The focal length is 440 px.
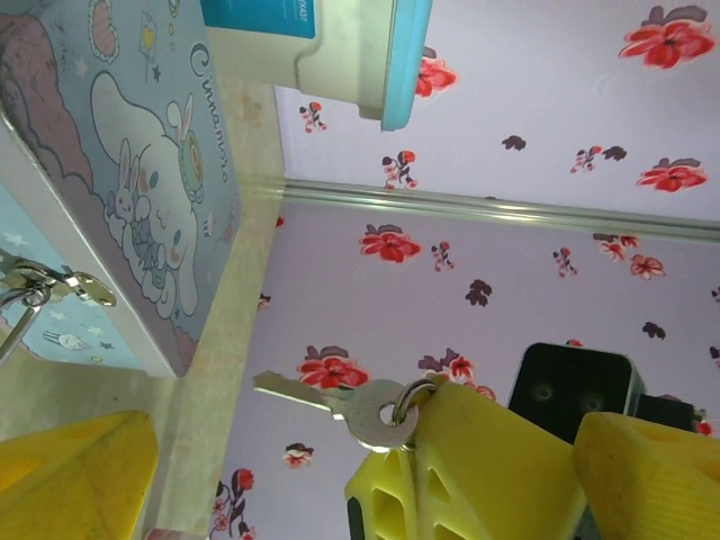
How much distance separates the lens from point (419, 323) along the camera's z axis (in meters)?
0.80

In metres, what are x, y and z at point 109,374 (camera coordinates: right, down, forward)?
(-0.168, 0.070, 0.294)

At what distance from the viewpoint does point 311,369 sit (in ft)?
2.44

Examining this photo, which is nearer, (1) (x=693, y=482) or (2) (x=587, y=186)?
(1) (x=693, y=482)

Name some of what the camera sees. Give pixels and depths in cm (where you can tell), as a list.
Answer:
- bench (219, 339): 53.2 cm
- key (321, 396)
- padlock (71, 288): 16.1 cm

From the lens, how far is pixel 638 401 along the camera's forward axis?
0.16 meters

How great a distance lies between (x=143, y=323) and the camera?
0.588 feet

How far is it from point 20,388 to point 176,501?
28.1 cm

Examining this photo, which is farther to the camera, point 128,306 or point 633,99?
point 633,99

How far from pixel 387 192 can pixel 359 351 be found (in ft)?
1.08

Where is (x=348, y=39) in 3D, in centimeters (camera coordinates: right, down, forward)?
(-0.7, -14.0, 26.8)

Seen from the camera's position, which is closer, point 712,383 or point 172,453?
point 172,453

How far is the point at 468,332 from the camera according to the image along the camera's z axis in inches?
31.28

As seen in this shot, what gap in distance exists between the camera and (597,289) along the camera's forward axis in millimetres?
849

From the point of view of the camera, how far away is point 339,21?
0.26 m

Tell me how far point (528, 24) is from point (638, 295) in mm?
556

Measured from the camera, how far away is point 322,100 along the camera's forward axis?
2.363ft

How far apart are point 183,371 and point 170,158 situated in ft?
0.36
